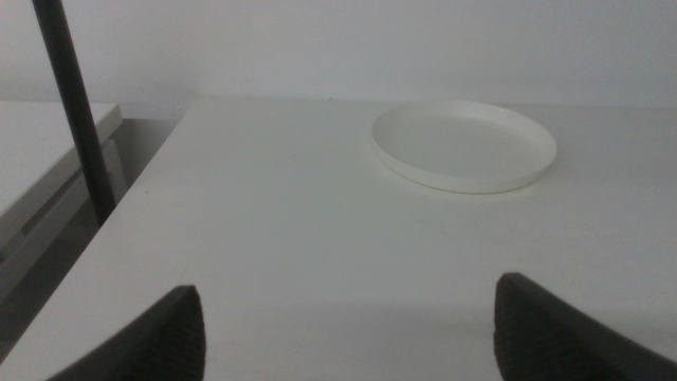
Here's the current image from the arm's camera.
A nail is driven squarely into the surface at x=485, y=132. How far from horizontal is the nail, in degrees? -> about 88°
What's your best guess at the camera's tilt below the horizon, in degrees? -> about 32°
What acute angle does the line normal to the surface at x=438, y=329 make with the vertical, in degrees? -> about 0°
